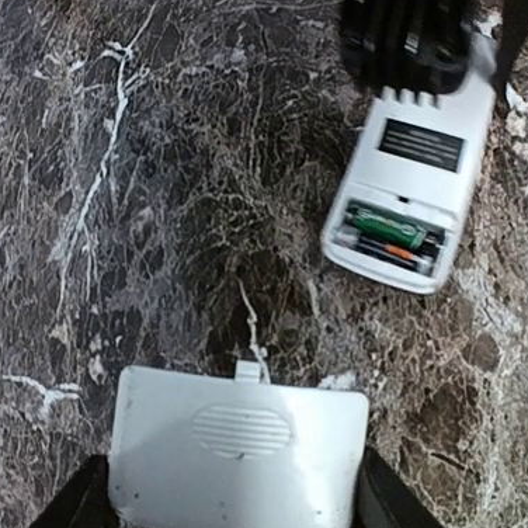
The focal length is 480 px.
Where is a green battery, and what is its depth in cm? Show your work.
Position in the image: (371, 221)
Edge pixels: (345, 210), (423, 240)
Span in the image = sqrt((423 - 345)^2 + (240 - 210)^2) = 84 px
Actual span ≈ 3.5 cm
Depth = focal length * actual span / span in the image = 480 * 3.5 / 84 = 20.0 cm
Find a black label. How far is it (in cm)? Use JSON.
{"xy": [409, 141], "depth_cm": 19.9}
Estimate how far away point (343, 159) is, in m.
0.23
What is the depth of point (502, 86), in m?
0.19
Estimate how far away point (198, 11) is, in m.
0.31
